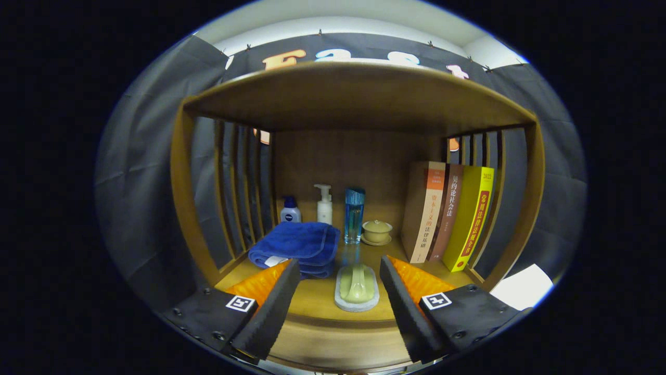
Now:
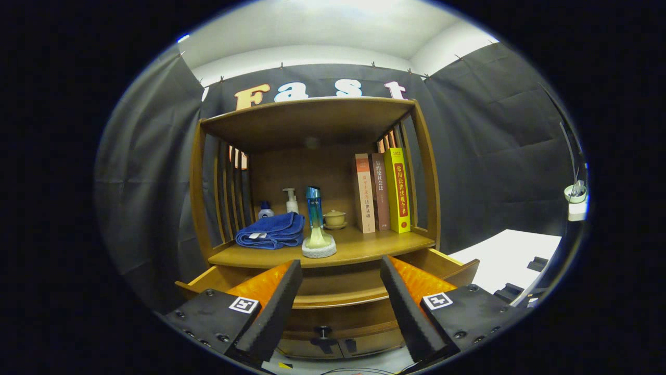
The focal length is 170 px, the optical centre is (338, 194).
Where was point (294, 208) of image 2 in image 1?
[327, 212]
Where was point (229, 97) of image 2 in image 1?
[256, 64]
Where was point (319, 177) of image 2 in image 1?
[364, 174]
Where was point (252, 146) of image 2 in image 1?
[277, 123]
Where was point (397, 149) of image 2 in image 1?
[488, 170]
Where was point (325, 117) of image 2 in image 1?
[399, 97]
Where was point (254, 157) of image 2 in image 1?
[280, 135]
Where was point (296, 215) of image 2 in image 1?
[329, 231]
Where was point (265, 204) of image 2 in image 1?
[289, 201]
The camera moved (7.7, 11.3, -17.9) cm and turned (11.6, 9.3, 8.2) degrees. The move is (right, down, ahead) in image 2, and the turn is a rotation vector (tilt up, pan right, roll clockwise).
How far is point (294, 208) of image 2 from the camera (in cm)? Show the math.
Match in image 1: (327, 212)
Lens distortion: small
With the camera's turn undone = (327, 212) rotated by (-11.6, -9.3, -8.2) degrees = (303, 252)
Disparity in y = 252 - 208 = 44 px
Pixels from centre = 252 - 194 = 58 px
Depth = (focal length · move down - pixels from centre · move ahead) / disparity = (170 · 11.3 - 58 · (-17.9)) / 44 = (1921 - (-1038.2)) / 44 = 2959.2 / 44 = 67.3 cm
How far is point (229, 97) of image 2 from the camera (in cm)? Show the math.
Match in image 1: (256, 64)
Lens distortion: too large to triangulate
Depth by eye ≈ 98.0 cm
